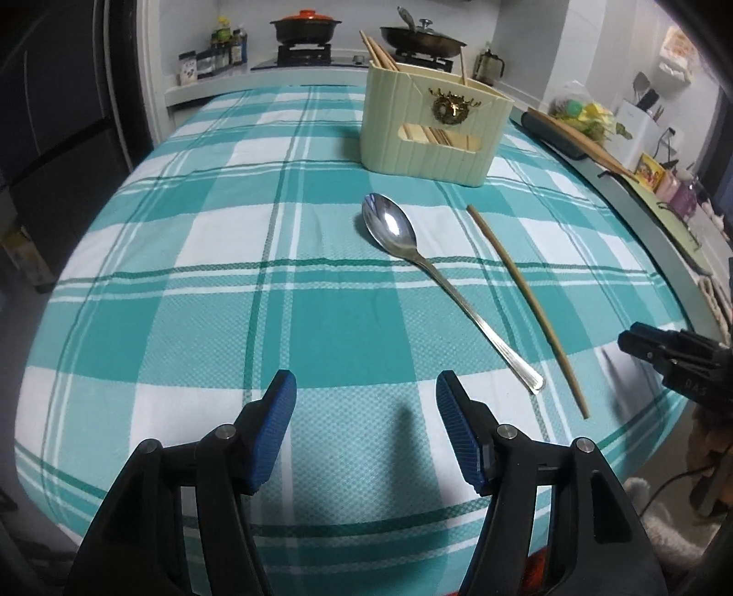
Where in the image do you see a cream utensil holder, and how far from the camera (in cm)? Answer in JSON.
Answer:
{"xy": [435, 133], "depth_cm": 25.7}

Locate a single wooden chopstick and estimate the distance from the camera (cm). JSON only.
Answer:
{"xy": [531, 299], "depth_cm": 20.7}

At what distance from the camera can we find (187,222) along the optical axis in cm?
22.4

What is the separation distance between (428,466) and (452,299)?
11.7cm

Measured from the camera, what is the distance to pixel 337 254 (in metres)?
0.214

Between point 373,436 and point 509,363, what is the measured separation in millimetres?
103

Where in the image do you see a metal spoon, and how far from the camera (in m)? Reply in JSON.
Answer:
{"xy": [439, 279], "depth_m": 0.205}

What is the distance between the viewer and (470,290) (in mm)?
205

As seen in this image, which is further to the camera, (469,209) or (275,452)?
(469,209)

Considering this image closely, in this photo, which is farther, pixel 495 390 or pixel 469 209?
pixel 469 209

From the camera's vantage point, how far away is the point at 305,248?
215mm

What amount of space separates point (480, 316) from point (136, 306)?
0.848ft

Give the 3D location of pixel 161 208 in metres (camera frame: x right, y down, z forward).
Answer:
(-0.218, -0.102, 0.235)

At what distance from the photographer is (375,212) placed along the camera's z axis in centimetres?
21.5

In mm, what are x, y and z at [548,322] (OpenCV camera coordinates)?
(148, 16, 193)

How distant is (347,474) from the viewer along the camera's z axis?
0.122 metres

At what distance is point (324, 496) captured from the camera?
0.113 meters

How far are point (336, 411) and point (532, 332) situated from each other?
15.4cm

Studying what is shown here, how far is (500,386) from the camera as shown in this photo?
159 mm

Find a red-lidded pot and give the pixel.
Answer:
(304, 25)

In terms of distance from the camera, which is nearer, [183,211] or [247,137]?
[183,211]

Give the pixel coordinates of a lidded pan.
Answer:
(422, 36)

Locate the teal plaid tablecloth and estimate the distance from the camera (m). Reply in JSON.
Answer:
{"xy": [228, 256], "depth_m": 0.202}
